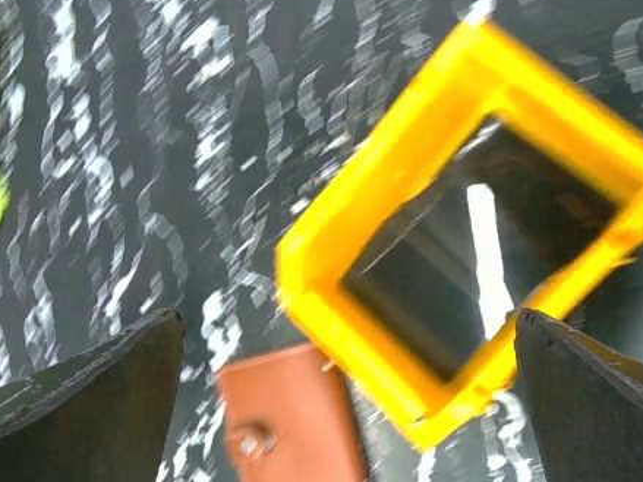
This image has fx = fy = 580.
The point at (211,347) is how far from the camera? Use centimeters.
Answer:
39.1 cm
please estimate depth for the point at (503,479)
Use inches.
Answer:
12.2 in
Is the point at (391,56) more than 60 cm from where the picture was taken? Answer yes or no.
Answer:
no
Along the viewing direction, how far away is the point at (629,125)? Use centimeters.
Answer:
29.5 cm
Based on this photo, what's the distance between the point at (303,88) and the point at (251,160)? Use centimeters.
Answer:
5.9 cm
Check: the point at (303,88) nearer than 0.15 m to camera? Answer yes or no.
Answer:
no
